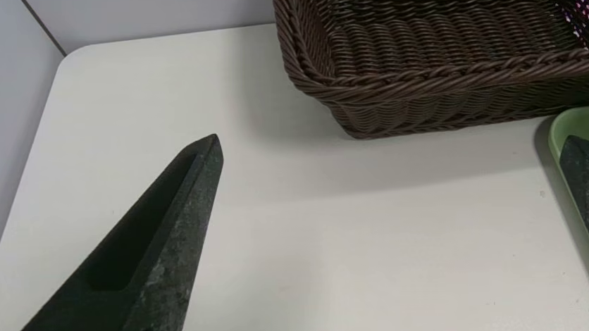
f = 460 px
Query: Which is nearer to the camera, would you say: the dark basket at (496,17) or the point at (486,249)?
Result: point at (486,249)
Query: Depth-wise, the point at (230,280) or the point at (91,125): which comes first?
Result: point at (230,280)
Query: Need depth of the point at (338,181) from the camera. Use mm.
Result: 352
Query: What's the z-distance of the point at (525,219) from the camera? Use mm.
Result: 311
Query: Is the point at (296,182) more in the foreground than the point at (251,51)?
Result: Yes.
